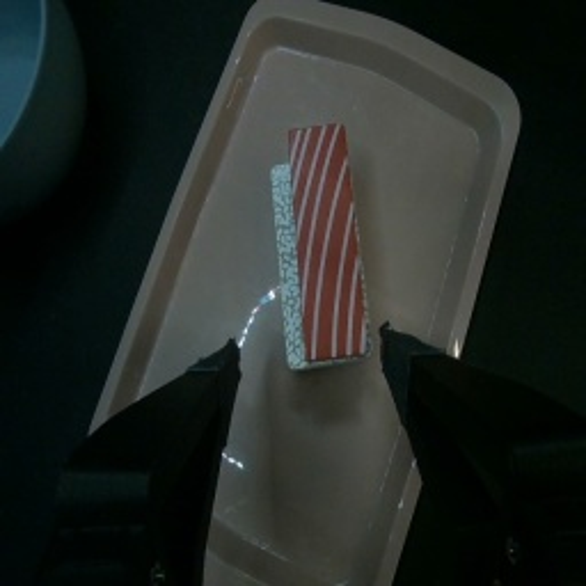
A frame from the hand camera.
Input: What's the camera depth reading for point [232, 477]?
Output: Around 17.7 cm
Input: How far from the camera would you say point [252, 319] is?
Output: Around 18.8 cm
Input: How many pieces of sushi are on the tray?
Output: There is one piece on the tray.
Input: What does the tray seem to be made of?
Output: It looks like smooth, shiny plastic.
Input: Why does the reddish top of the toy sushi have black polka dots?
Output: It doesn't have black polka dots; it has pale, curved stripes.
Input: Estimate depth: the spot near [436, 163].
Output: Around 19.1 cm
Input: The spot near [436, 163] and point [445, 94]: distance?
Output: Around 2.8 cm
